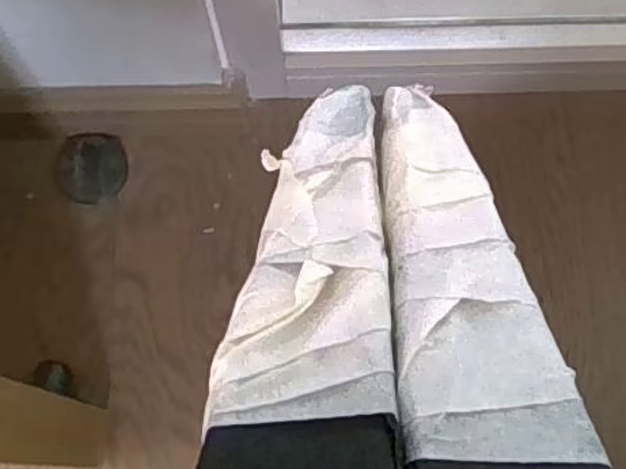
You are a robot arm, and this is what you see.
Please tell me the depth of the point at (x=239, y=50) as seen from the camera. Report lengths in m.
0.698 m.

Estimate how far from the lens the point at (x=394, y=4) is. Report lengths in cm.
73.7 cm.

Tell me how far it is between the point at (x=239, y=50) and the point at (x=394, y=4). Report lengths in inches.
5.5 in.

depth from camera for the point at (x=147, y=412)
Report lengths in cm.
71.8 cm.

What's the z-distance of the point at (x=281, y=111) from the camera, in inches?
31.0 in.

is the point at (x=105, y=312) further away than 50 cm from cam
Yes.

